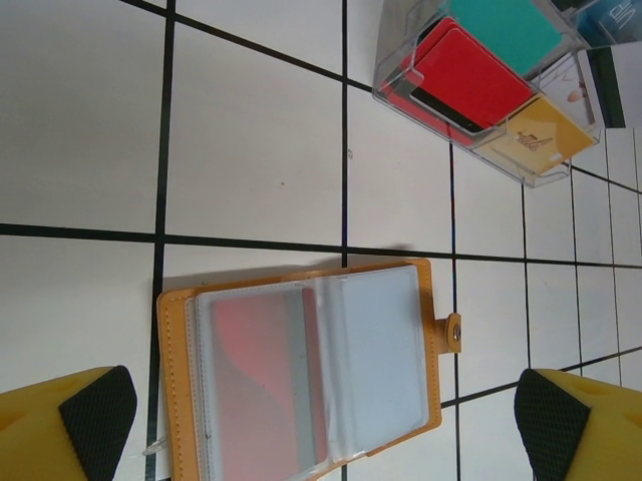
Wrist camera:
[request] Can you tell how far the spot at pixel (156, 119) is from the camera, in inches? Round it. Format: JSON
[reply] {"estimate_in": 7}
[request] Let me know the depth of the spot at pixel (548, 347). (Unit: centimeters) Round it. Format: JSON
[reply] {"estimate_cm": 35}
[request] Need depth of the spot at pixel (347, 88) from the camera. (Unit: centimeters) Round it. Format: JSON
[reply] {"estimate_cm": 23}
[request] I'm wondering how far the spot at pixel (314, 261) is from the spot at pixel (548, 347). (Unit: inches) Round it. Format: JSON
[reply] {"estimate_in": 10}
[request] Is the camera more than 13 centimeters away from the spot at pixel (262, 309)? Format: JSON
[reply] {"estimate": true}
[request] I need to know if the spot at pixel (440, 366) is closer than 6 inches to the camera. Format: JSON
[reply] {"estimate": false}
